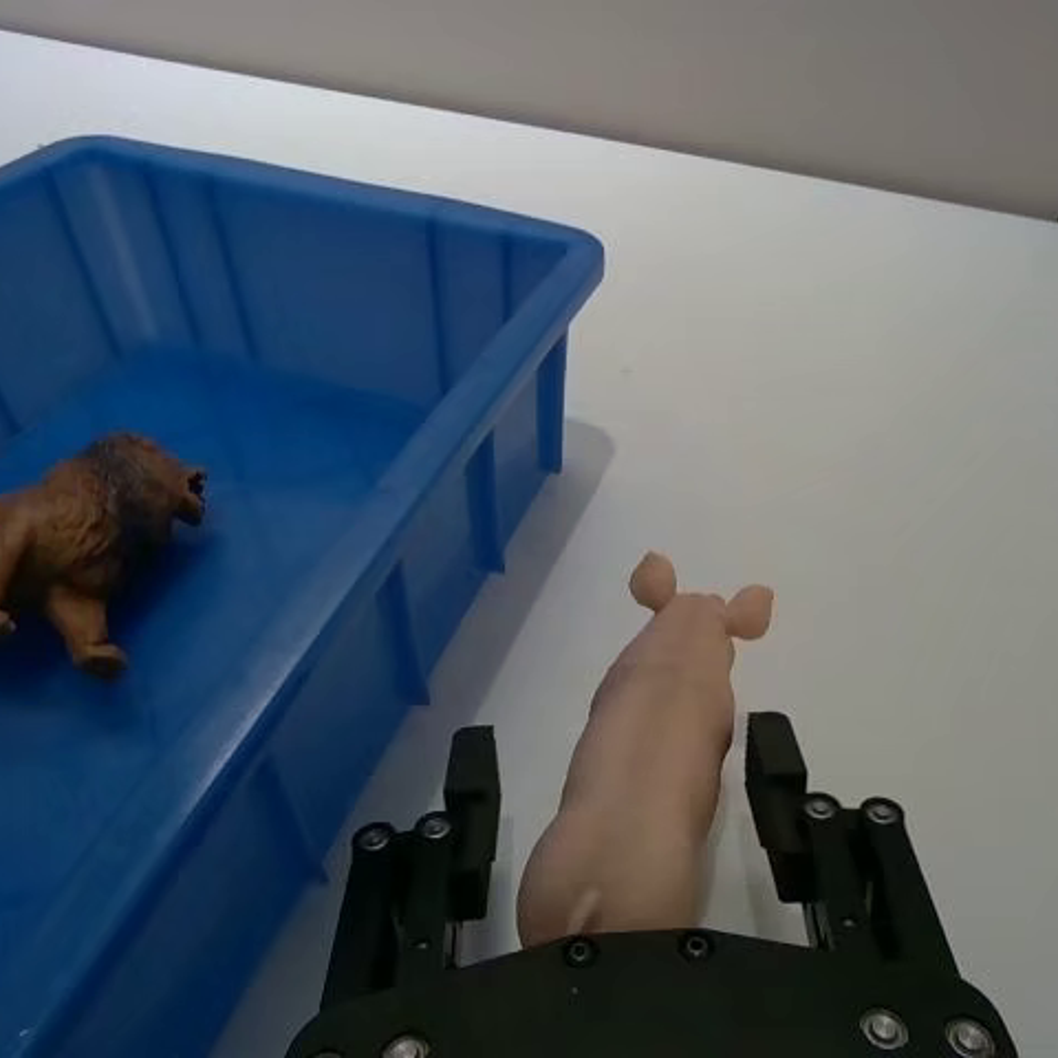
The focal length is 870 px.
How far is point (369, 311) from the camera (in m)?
0.277
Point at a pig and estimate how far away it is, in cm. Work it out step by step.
Position in the image: (660, 737)
Endpoints: (577, 745), (721, 781)
Size in pixels = sqrt((721 - 577)^2 + (781 - 745)^2) = 148 px
Actual size ≈ 2.7 cm
Distance from the camera = focal length * actual size / size in pixels = 870 * 2.7 / 148 = 15.9 cm
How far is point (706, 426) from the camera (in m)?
0.307
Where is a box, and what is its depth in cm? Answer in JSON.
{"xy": [406, 208], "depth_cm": 25.1}
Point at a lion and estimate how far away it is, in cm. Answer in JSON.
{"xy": [54, 541], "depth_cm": 20.1}
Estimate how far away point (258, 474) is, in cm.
27.0
